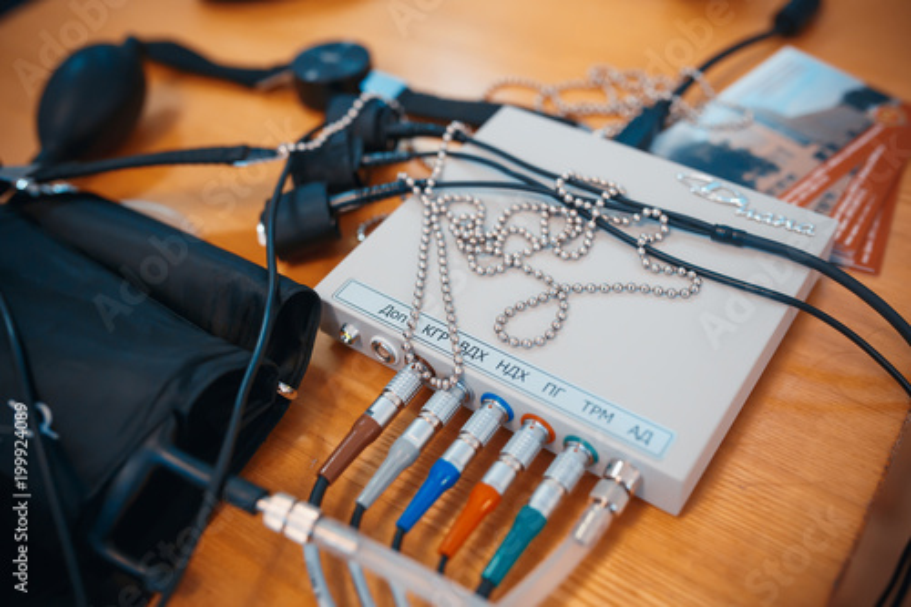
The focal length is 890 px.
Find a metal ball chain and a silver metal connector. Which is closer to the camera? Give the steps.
Metal ball chain: at (534, 243), depth ~ 32.1 cm
Silver metal connector: at (414, 442), depth ~ 27.5 cm
Comparison: 27.5 < 32.1
Closer: silver metal connector
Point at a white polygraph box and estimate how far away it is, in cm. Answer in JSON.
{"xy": [602, 339], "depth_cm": 29.0}
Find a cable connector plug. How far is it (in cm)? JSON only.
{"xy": [496, 482], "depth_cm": 26.8}
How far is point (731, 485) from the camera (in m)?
0.28
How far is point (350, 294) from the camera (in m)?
0.31
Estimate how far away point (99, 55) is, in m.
0.41
